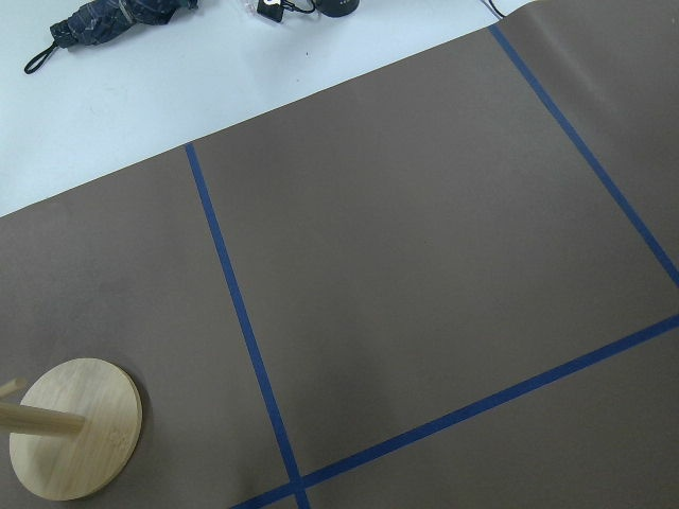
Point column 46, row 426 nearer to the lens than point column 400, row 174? Yep.
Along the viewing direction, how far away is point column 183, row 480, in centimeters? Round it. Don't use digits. Forty-four centimetres.
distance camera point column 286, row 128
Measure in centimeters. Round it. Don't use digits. Fifty-eight centimetres.
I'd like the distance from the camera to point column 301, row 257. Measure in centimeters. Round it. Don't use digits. Fifty-two centimetres.
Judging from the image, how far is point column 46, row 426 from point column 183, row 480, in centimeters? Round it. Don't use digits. Twelve centimetres.
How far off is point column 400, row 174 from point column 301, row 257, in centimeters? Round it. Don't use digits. Fourteen centimetres.
